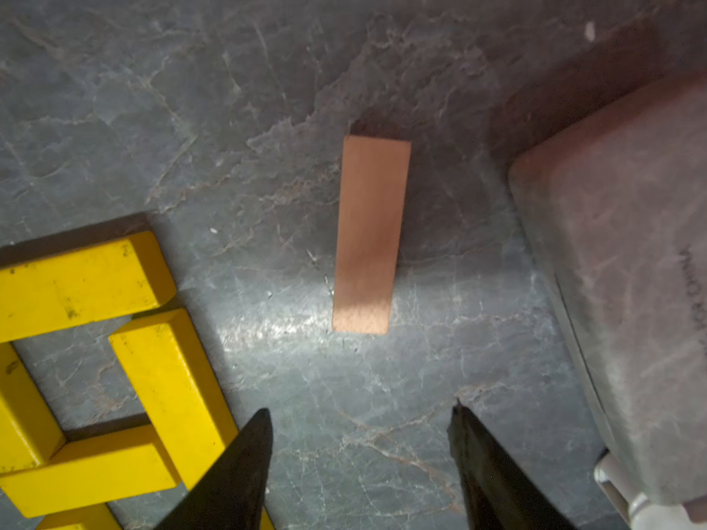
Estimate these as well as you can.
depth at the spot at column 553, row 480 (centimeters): 17.7
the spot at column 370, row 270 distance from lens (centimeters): 12.4
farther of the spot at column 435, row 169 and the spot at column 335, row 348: spot at column 335, row 348
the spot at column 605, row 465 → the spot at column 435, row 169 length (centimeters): 18.1
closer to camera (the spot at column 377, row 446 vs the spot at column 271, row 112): spot at column 271, row 112
